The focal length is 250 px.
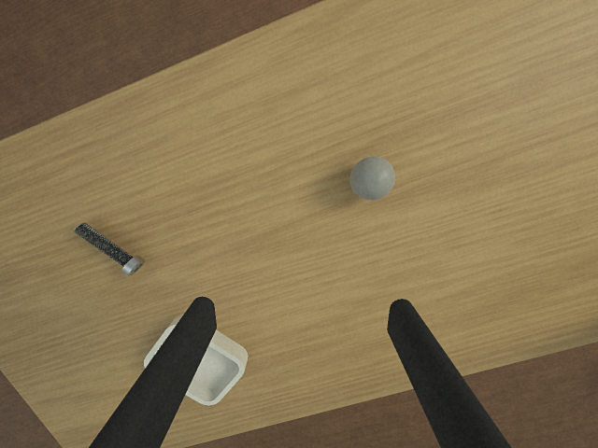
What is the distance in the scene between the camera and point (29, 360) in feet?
1.201

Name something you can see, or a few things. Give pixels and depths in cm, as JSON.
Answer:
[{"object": "bolt", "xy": [109, 248], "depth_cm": 29.9}, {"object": "tray", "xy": [212, 367], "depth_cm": 35.9}, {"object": "ball", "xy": [372, 178], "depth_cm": 24.5}]

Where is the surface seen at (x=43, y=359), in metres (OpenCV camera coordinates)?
(-0.376, 0.200, 0.365)

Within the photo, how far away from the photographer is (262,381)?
0.368 metres

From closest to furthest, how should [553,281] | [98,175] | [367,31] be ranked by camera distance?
[367,31], [98,175], [553,281]

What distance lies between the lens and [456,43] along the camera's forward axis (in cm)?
25.4

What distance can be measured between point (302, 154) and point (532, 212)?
28.3 cm

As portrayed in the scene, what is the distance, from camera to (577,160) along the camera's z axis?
0.280m

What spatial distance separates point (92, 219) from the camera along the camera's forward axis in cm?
30.9

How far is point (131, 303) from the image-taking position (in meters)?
0.338

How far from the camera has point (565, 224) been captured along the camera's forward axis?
300 mm

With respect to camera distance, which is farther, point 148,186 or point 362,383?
point 362,383

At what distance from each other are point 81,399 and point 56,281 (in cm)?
20.2

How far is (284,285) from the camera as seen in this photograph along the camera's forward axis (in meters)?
0.327

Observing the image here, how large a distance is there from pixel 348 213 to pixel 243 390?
1.014 feet

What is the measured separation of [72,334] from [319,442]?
5.143 feet

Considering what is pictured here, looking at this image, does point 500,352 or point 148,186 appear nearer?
point 148,186

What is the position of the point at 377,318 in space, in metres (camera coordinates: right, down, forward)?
(0.107, 0.129, 0.337)
